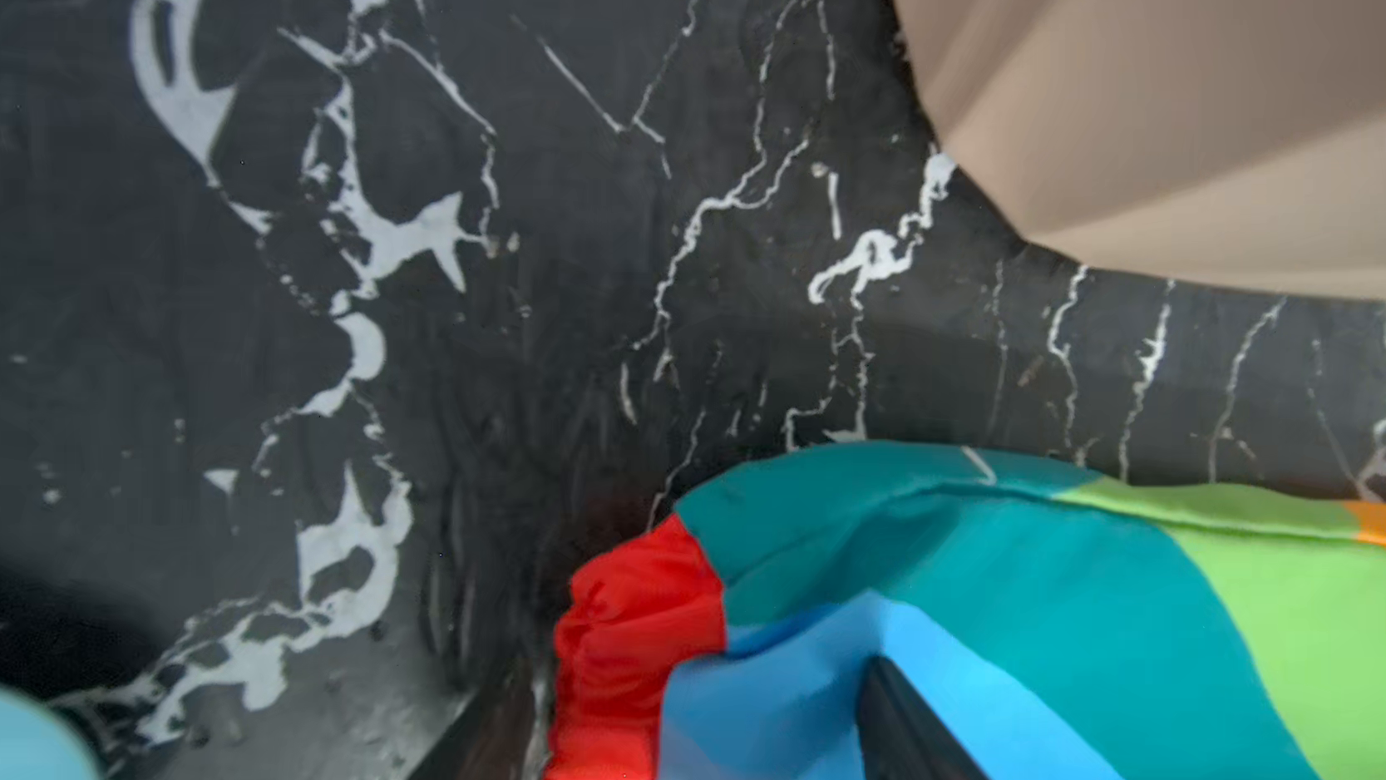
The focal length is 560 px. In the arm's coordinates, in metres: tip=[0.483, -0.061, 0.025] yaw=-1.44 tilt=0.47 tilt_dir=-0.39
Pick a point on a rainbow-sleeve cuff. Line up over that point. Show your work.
Rainbow-sleeve cuff: pixel (620, 663)
Spot straight below the gripper: (689, 650)
Error right in the image: about -0.015 m
Error up in the image: about 0.012 m, ignoring height (the point only appears below the landing spot because of the viewpoint)
Image right, in the arm's axes = (cos(yaw), sin(yaw)) = (cos(-1.44), sin(-1.44)) = (0.130, -0.991)
Image up, in the arm's axes = (-sin(yaw), cos(yaw)) = (0.991, 0.130)
Move = error right * image right + error up * image up = -0.015 * (0.130, -0.991) + 0.012 * (0.991, 0.130) = (0.010, 0.016) m
Target = tip + move = (0.483, -0.061) + (0.010, 0.016) = (0.493, -0.045) m
Distance to move = sqrt(0.010^2 + 0.016^2) = 0.019 m
Already lined up (within 0.02 m)? 0.019 < 0.02, so yes
